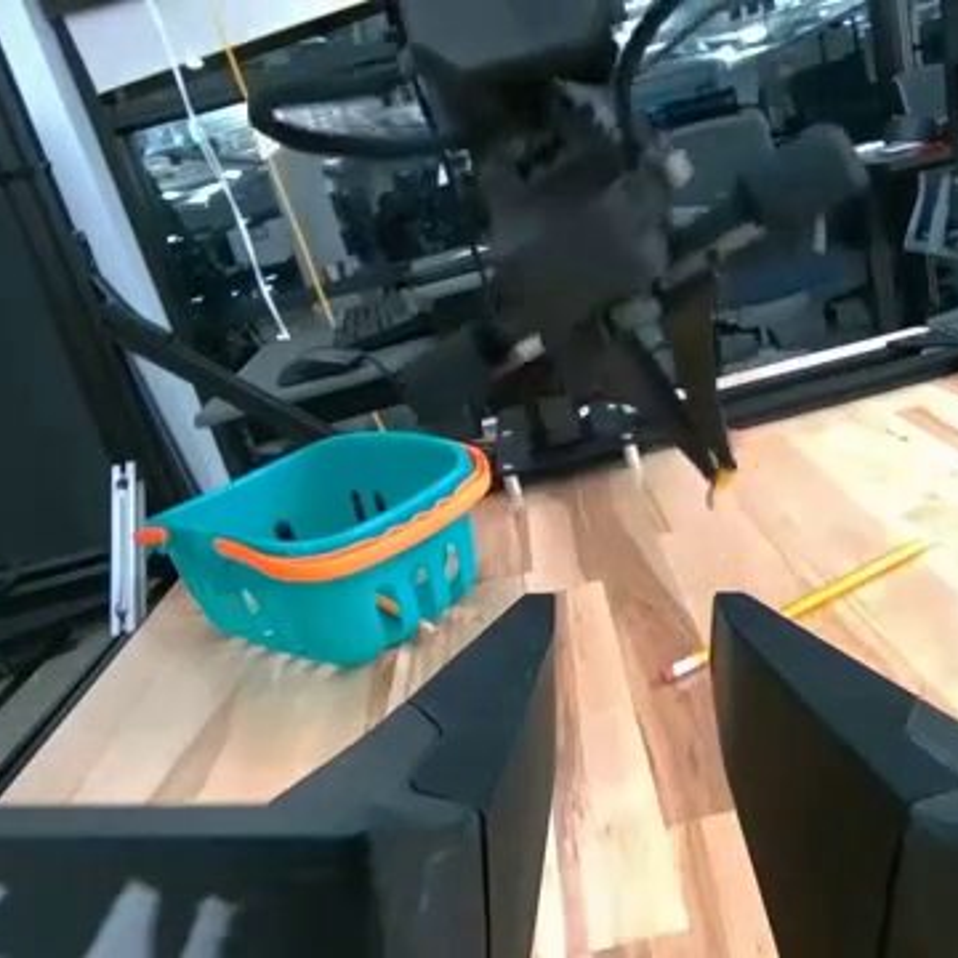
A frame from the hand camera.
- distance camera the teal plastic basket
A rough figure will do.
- 18 in
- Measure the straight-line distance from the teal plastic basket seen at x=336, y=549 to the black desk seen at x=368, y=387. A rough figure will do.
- 30 in
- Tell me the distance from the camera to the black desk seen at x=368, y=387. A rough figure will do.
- 47 in
